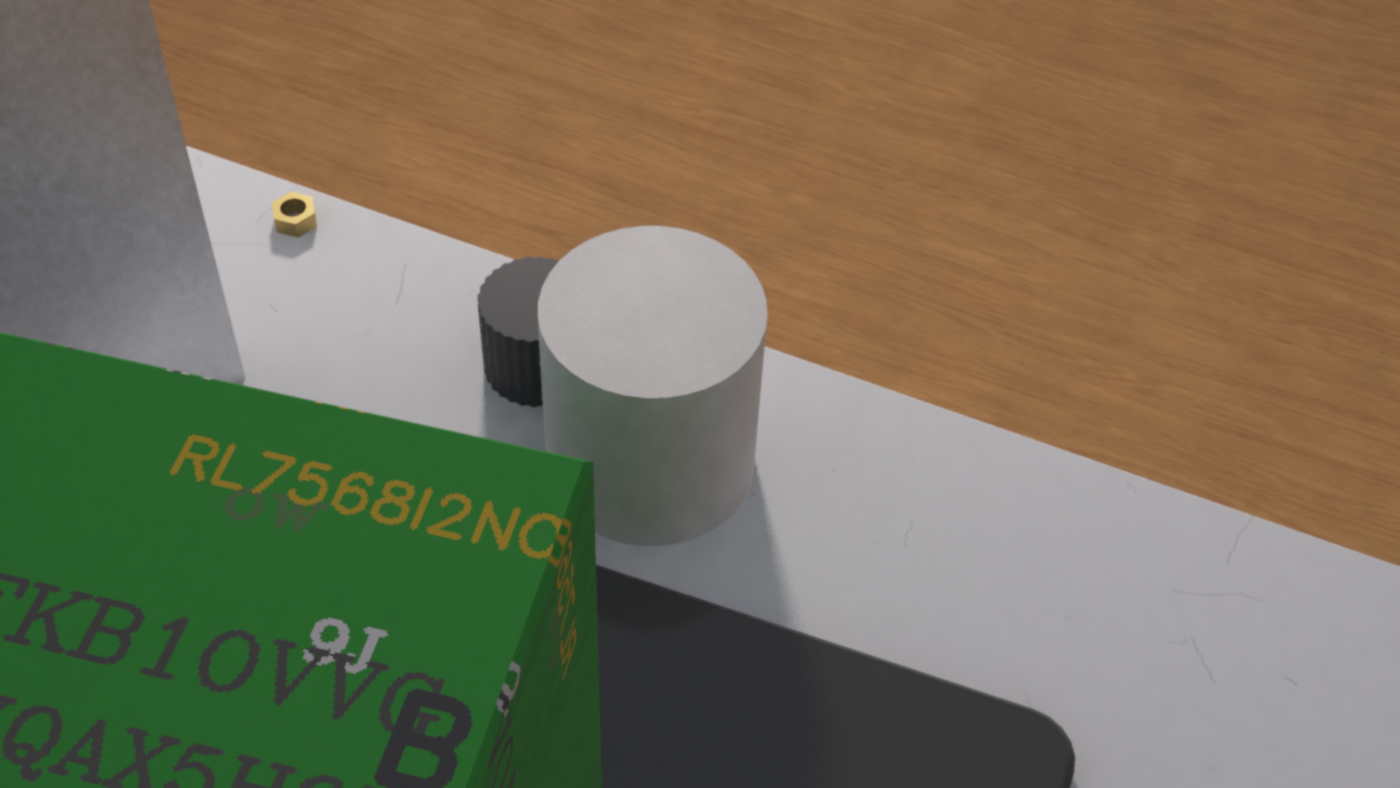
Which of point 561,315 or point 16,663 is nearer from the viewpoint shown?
point 16,663

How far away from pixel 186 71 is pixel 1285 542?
1346 millimetres

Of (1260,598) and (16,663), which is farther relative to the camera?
(1260,598)

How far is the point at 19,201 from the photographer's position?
324 millimetres

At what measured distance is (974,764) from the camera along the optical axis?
34.8 cm

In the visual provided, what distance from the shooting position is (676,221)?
1480mm

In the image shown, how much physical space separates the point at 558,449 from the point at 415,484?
7.18 inches

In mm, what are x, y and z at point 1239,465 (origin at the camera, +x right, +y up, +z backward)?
(394, -52, -1341)

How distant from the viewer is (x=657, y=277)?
36.8 centimetres

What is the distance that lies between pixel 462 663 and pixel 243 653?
0.071 ft

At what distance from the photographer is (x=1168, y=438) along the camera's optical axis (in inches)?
53.34

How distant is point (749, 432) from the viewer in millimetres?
377

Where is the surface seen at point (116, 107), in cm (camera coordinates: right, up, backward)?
(-10.6, 5.2, -33.5)

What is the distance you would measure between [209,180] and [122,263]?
3.90 inches

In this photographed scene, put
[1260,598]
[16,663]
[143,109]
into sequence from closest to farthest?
[16,663]
[143,109]
[1260,598]

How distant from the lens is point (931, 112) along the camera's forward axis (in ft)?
5.152

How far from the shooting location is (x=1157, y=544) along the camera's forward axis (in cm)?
39.1
